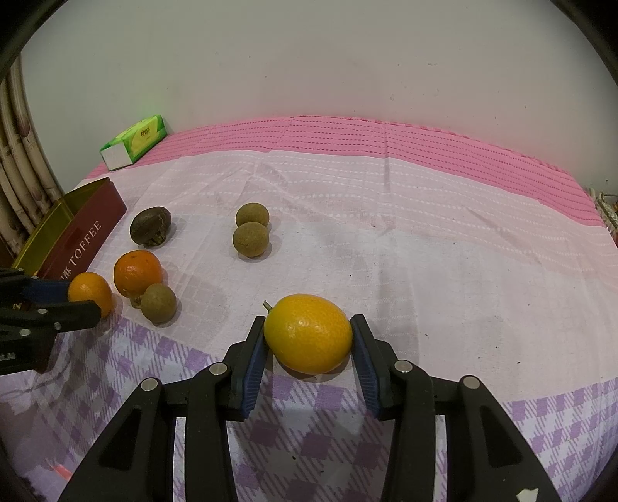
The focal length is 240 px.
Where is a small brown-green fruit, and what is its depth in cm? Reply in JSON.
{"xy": [252, 211], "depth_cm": 16.8}
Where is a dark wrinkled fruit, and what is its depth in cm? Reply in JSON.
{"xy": [151, 225], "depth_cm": 16.6}
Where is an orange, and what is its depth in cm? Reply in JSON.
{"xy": [138, 269], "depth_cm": 12.9}
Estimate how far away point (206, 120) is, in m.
0.39
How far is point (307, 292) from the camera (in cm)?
14.3
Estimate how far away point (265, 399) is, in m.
0.10
